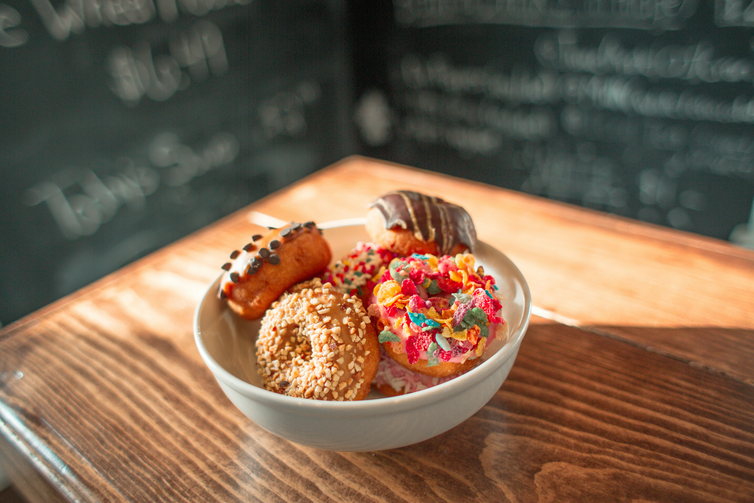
What does the doughnut at <436, 312> measure across (m)? Just the number.
Answer: 0.064
Camera-to-doughnut at <436, 312> range (m)? Just the number.
Answer: 0.251
Could you work out the distance between the doughnut at <436, 312> and the chocolate drizzled doughnut at <427, 219> (m)? Just the number.
Answer: 0.074
From the camera's point of view, which is nearer: the chocolate drizzled doughnut at <427, 219> or the white ceramic bowl at <377, 409>?
Answer: white ceramic bowl
